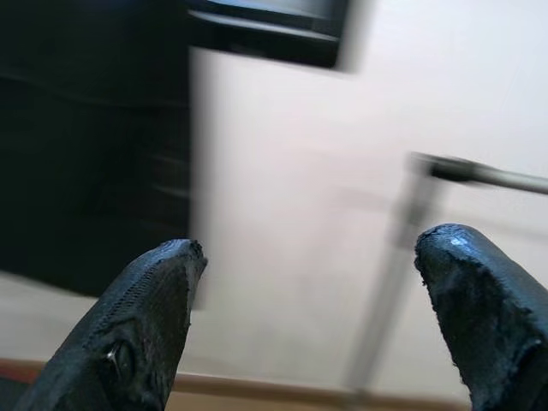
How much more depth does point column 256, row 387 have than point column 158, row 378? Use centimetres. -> roughly 82.2 centimeters
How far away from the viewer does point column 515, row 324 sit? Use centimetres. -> roughly 6.3 centimeters
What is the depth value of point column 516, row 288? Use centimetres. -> roughly 6.7 centimeters
